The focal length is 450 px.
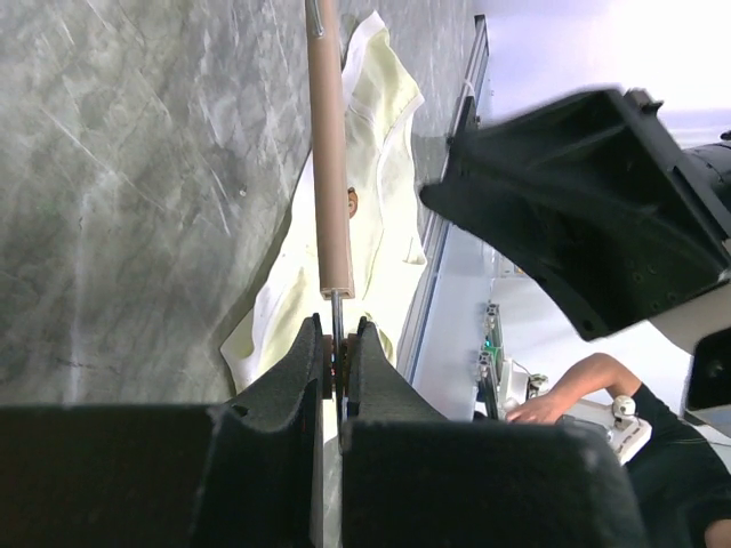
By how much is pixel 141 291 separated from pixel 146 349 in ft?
0.076

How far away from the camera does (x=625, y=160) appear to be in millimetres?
186

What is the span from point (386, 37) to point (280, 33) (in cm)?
13.2

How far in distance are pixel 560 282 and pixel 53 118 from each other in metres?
0.220

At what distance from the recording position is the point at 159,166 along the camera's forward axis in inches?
6.70

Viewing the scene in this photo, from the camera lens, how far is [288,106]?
0.246 metres

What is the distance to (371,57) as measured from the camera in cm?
33.1

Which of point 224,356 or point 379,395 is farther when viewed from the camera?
point 224,356

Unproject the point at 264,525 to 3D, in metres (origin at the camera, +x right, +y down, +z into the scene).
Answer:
(-0.012, 0.029, 0.052)

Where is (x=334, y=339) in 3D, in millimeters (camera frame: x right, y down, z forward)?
(-8, 17, 123)

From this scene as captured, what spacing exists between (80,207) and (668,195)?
214mm

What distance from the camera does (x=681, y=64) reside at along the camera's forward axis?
0.724 m

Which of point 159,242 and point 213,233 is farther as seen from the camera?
point 213,233

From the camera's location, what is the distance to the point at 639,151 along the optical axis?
0.182 meters

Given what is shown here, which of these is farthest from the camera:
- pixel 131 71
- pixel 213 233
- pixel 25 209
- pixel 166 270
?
pixel 213 233

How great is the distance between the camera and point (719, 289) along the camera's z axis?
0.181 metres

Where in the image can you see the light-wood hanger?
(329, 150)

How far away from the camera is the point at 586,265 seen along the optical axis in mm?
227
